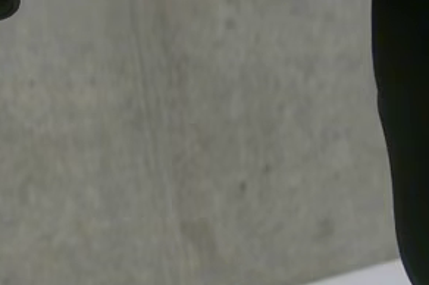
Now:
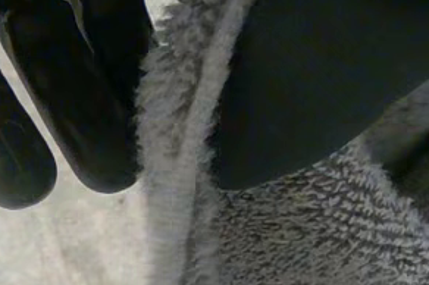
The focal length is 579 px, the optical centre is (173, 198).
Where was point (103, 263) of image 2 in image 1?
[216, 241]
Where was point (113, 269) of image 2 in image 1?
[225, 247]
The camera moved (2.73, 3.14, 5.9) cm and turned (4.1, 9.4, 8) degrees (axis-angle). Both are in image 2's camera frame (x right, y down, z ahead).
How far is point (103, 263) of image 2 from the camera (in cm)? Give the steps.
In image 1: (216, 241)
Lens distortion: small
Corrected for the turn = (216, 241) rotated by (-4.1, -9.4, -8) degrees = (130, 283)
Parallax in x = 130 - 103 = 27 px
Pixels from centre = 130 - 173 = -43 px
Depth = (focal length · move right - pixels from centre · move ahead) / parallax = (579 · 2.73 - (-43) · 5.9) / 27 = (1580.67 - (-253.7)) / 27 = 1834.37 / 27 = 67.9 cm
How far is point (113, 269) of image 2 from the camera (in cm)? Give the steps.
In image 1: (225, 247)
Lens distortion: small
Corrected for the turn = (225, 247) rotated by (-4.1, -9.4, -8) degrees = (139, 288)
Parallax in x = 139 - 113 = 26 px
Pixels from centre = 139 - 173 = -34 px
Depth = (focal length · move right - pixels from centre · move ahead) / parallax = (579 · 2.73 - (-34) · 5.9) / 26 = (1580.67 - (-200.6)) / 26 = 1781.27 / 26 = 68.5 cm
